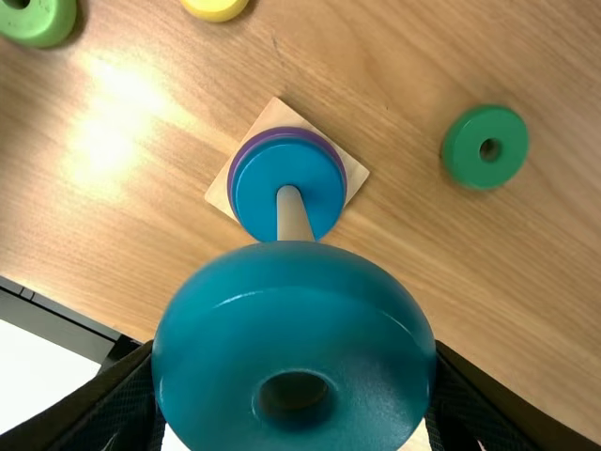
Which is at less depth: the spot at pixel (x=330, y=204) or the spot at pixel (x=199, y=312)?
The spot at pixel (x=199, y=312).

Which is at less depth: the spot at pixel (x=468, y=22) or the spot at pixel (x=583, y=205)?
The spot at pixel (x=468, y=22).

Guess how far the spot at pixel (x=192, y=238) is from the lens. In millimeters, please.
280 mm.

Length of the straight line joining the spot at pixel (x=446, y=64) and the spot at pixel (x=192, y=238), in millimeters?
222 mm.

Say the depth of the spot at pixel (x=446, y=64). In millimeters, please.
250 mm.

